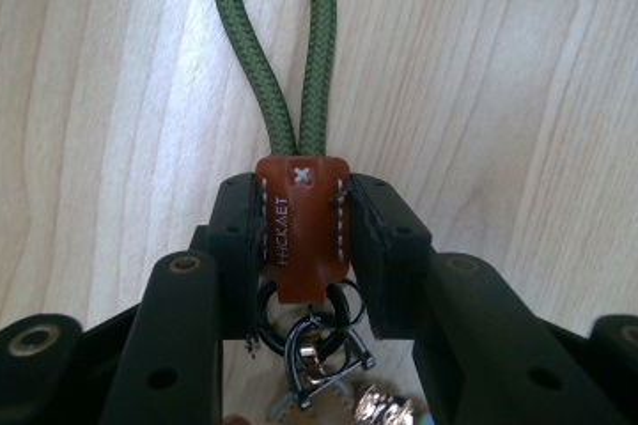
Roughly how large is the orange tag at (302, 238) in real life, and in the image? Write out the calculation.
True size ≈ 3.5 cm
Opposite edges: (302, 156), (302, 303)
Apparent size = 303 - 156 = 147 px
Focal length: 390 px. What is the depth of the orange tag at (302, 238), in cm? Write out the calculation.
Distance = focal length × true size / apparent size = 390 × 3.5 / 147 = 9.3 cm
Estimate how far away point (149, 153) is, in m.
0.11
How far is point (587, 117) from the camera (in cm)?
11.1
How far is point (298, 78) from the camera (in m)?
0.11
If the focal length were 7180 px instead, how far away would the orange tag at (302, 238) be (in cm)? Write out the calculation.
Distance = focal length × true size / apparent size = 7180 × 3.5 / 147 = 171.0 cm
